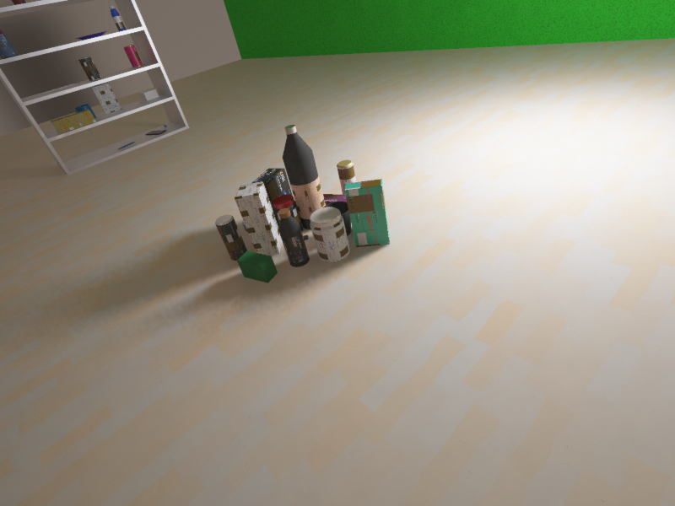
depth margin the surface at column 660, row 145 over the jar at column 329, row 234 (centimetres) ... 22.1
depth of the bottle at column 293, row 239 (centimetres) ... 95.3
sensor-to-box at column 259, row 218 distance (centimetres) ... 100.5
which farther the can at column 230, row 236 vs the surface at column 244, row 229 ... surface at column 244, row 229
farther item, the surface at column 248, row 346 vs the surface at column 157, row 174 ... surface at column 157, row 174
